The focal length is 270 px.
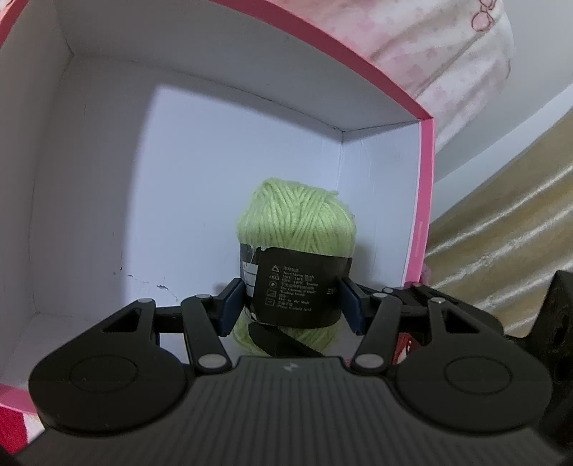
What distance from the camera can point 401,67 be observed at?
0.714ft

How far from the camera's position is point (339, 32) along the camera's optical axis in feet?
0.590

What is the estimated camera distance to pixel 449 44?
197 millimetres

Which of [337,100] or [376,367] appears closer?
[376,367]

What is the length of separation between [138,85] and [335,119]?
0.573 ft

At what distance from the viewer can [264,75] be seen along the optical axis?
0.586 ft

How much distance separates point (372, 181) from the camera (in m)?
0.245

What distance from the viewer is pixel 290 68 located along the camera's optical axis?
166 millimetres

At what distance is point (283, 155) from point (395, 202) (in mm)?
108

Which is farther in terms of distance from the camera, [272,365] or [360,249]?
[360,249]

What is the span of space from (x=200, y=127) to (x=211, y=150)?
2.0 centimetres

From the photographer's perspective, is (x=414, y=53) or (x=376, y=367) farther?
(x=414, y=53)

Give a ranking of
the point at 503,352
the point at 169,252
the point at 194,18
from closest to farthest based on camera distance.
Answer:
the point at 503,352
the point at 194,18
the point at 169,252

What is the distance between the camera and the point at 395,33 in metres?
0.186

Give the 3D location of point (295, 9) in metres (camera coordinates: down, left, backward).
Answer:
(-0.173, -0.005, -0.156)

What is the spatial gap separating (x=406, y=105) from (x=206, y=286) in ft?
0.708

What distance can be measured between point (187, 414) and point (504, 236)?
714 millimetres

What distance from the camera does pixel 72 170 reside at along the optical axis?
0.142 m

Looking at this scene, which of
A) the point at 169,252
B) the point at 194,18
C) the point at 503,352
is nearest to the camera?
the point at 503,352

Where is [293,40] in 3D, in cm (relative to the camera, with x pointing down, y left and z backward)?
(-11.7, -0.3, -13.4)

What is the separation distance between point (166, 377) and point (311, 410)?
0.035 m

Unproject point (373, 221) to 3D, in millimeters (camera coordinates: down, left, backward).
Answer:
(-12, -79, -243)

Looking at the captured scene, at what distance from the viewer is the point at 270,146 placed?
0.745ft
